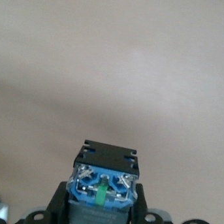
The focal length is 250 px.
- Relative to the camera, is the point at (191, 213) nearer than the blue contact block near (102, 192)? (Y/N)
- N
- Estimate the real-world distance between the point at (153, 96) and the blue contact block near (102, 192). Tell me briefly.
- Straight-line distance, the point at (153, 96) to the blue contact block near (102, 192): 32.7 centimetres.
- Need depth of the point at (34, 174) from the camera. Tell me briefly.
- From the viewpoint of this photo, the point at (34, 174) is 47.2 centimetres away.
